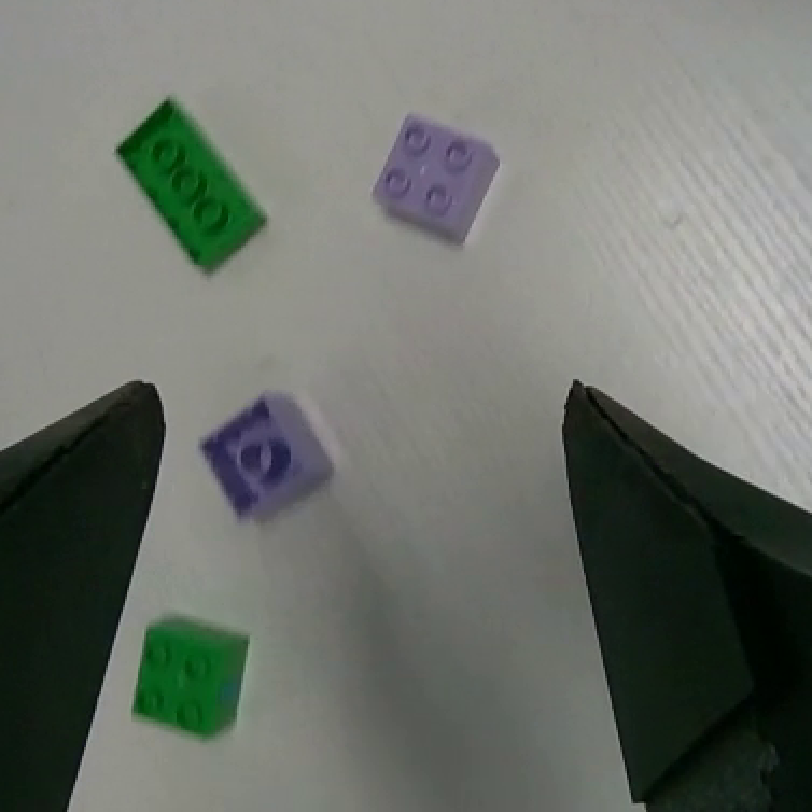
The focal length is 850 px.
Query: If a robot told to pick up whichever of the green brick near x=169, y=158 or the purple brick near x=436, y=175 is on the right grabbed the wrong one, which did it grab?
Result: the green brick
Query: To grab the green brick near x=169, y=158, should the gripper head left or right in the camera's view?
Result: left
